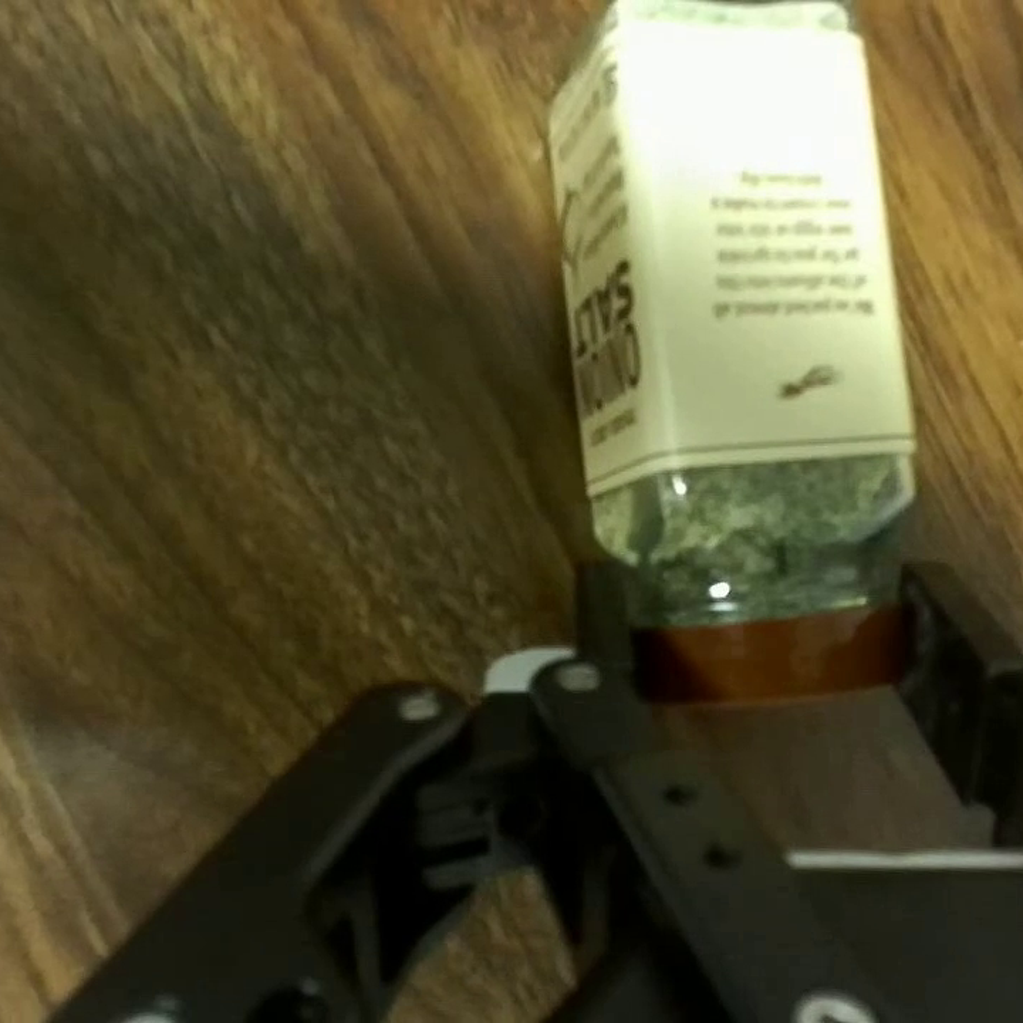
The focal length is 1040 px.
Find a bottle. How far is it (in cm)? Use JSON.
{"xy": [735, 328], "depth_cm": 14.5}
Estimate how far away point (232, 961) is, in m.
0.082
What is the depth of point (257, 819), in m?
0.098
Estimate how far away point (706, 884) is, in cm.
8.3
